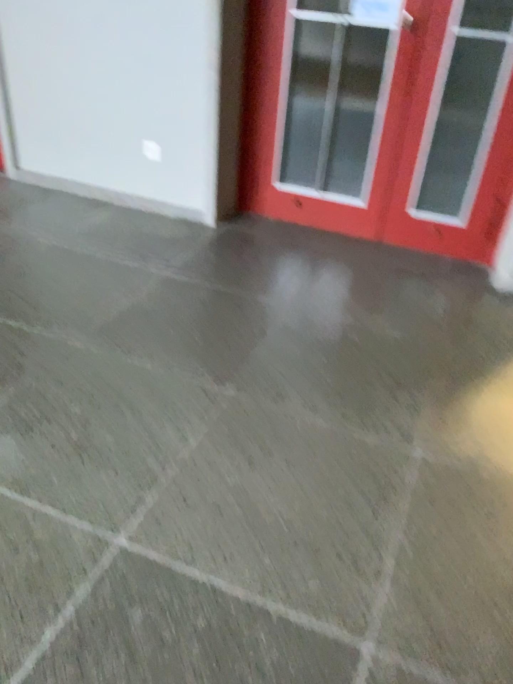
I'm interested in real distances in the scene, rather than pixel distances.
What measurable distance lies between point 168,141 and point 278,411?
6.16 ft

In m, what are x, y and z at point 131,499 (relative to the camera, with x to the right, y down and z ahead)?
(-0.35, 0.47, 1.61)

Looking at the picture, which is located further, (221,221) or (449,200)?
(221,221)

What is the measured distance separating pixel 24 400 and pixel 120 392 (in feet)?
1.04

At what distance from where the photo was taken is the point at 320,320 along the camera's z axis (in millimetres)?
2480

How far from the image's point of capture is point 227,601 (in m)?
1.37

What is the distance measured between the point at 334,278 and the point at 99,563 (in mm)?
1821

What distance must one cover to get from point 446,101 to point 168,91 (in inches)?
56.0

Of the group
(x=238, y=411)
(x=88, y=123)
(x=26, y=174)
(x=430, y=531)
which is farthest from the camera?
(x=26, y=174)

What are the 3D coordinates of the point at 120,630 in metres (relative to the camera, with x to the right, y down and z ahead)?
(-0.31, 0.68, 1.30)

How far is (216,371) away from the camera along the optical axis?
6.99 ft

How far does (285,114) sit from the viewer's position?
10.3 feet

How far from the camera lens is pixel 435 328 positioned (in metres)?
2.49

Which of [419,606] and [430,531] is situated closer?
[419,606]

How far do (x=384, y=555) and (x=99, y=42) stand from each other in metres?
2.89

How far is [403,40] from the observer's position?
8.86 ft

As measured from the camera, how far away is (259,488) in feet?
5.51

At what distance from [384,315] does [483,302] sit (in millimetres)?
549

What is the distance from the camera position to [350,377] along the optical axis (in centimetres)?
215

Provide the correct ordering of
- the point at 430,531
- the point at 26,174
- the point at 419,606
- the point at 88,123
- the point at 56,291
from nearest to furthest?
the point at 419,606 → the point at 430,531 → the point at 56,291 → the point at 88,123 → the point at 26,174

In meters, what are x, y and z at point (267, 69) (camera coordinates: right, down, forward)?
(0.06, -1.43, 3.05)

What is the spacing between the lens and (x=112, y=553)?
4.79ft

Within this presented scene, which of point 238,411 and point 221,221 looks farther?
point 221,221
